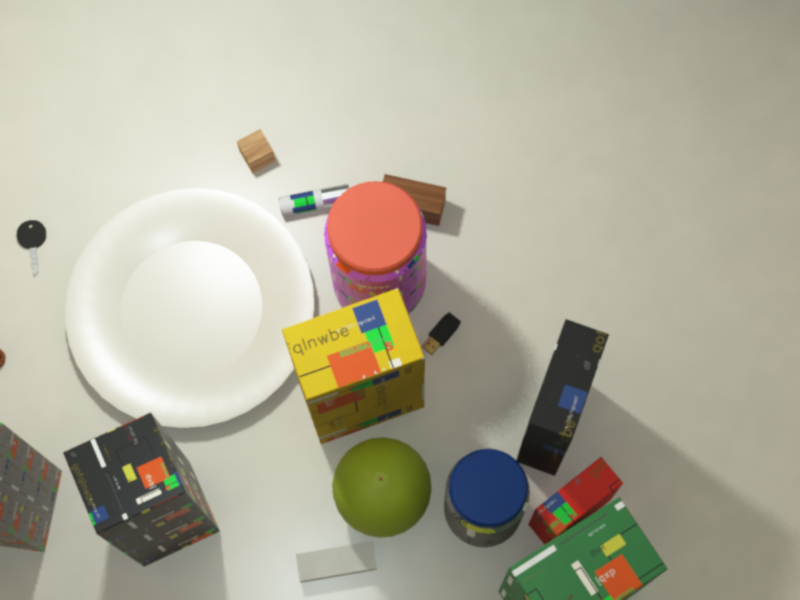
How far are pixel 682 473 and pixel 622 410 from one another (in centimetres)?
7.5

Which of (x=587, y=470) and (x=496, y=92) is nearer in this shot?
(x=587, y=470)

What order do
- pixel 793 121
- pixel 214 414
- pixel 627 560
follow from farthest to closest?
pixel 793 121 > pixel 214 414 > pixel 627 560

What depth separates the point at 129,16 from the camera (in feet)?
4.77

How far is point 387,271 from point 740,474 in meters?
0.36

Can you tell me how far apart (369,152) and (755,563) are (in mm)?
503

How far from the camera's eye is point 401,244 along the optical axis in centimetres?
122.4

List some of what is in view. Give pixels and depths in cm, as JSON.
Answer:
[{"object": "battery", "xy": [310, 200], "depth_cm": 137.8}]

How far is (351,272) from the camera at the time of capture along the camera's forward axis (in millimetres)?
1236

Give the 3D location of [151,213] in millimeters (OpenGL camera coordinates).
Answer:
(-226, 79, -1382)

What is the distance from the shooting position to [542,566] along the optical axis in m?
1.13

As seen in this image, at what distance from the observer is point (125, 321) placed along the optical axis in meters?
1.36

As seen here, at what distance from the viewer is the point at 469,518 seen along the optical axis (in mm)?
1200

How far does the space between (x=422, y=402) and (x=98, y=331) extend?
0.30 meters

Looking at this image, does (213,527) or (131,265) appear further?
(131,265)

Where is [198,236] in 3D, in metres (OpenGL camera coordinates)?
(-0.183, 0.058, -1.382)

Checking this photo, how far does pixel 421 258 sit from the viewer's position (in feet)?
4.11

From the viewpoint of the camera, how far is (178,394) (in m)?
1.33
